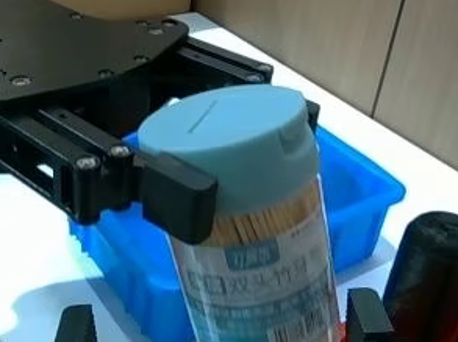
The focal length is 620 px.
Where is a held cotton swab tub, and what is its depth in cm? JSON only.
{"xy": [257, 233], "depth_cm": 16.2}
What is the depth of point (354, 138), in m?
0.712
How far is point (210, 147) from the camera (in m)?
0.156
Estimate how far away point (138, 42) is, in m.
0.215
